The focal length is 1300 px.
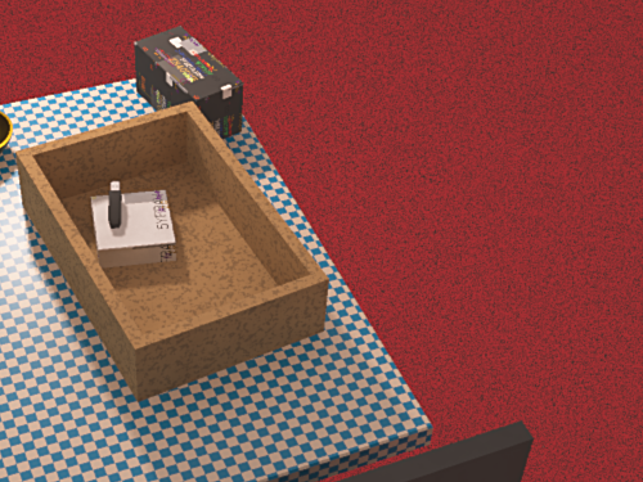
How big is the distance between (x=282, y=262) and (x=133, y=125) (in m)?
0.232

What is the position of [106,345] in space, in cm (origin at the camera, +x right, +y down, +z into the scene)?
(-20.7, 10.0, 125.1)

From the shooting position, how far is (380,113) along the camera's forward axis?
8.684 feet

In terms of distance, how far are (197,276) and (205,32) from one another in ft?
5.122

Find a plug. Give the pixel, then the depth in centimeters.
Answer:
(115, 206), 133.5 centimeters

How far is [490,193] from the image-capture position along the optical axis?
8.181ft

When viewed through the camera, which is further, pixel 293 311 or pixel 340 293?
pixel 340 293

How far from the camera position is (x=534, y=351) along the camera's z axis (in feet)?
7.242

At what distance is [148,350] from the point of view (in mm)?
1169

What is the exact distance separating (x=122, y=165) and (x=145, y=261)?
5.22 inches

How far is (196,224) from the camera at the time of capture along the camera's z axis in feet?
4.540

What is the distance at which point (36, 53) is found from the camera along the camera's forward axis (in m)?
2.712

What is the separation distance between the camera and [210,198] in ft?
4.640

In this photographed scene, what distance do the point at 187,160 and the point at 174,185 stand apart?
43mm

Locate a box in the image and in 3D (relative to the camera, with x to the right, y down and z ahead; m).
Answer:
(135, 230), at (-0.190, -0.011, 1.332)

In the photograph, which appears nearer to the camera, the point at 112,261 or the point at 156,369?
the point at 156,369

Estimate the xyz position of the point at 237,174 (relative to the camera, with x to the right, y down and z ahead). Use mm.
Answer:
(-87, -69, 1337)

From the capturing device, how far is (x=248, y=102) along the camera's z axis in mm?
2644
